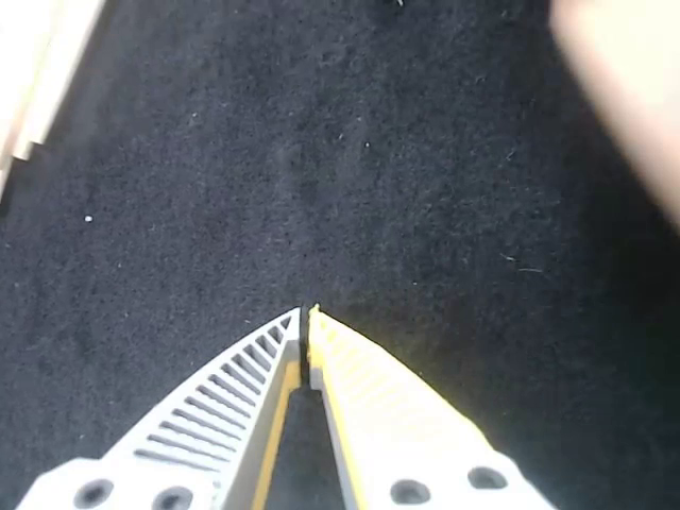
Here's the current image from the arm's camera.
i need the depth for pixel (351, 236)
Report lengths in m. 0.140 metres
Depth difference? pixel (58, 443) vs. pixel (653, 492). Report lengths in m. 0.023 metres
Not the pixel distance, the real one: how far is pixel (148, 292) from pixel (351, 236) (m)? 0.064 metres
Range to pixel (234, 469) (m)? 0.079 metres
